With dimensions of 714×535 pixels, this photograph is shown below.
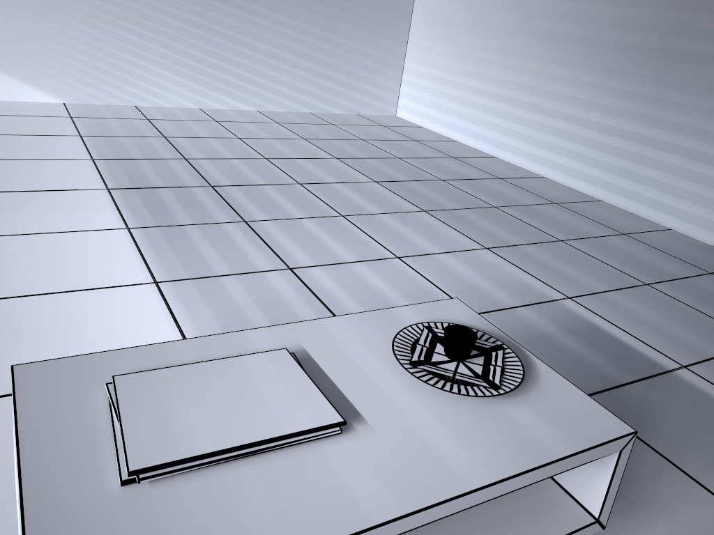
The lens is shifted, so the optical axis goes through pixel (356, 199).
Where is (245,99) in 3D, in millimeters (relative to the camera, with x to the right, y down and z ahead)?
(-1130, -1016, 6244)

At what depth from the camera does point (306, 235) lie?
3251 mm

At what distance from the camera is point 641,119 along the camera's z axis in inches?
177

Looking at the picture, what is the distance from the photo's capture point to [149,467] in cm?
104

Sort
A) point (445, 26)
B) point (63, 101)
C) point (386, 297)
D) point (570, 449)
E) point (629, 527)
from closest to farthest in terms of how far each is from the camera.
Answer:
point (570, 449) < point (629, 527) < point (386, 297) < point (63, 101) < point (445, 26)

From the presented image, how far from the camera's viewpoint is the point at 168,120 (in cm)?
537

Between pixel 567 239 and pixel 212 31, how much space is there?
3.85 m

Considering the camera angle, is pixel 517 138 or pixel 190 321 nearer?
pixel 190 321

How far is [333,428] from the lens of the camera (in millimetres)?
1212

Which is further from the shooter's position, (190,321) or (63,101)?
(63,101)

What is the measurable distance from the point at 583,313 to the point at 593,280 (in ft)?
1.51

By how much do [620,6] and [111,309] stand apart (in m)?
4.15

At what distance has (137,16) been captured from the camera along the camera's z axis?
5487 millimetres

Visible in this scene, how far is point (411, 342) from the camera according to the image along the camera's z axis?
1560 millimetres

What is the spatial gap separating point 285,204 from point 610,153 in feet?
8.64

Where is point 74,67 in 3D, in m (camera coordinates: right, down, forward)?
(-2.47, -1.15, 5.38)

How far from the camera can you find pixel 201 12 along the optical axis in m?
5.75

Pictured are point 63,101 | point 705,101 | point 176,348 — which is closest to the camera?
point 176,348

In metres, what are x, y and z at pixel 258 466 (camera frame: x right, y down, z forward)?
(-0.18, 0.48, 1.11)

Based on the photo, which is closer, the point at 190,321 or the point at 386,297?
the point at 190,321

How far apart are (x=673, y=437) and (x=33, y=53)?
17.4 feet

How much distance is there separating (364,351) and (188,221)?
1.93 m

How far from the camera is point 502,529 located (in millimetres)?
1361
